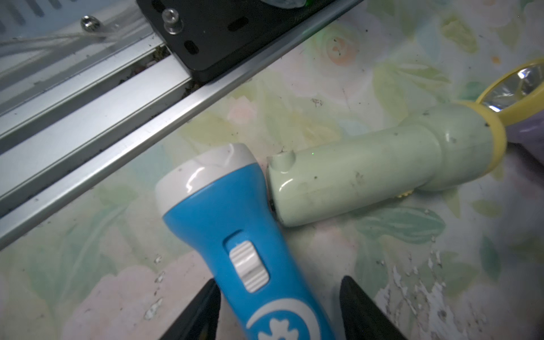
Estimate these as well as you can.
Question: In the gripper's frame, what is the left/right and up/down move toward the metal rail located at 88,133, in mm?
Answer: Left by 114 mm, up by 58 mm.

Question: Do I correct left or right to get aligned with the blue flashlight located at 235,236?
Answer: Left.

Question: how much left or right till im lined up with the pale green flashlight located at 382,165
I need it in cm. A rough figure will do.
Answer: Right by 5 cm.

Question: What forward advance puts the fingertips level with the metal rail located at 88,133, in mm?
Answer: About 51 mm.

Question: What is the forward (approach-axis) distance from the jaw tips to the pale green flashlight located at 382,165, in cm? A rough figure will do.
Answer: About 3 cm.

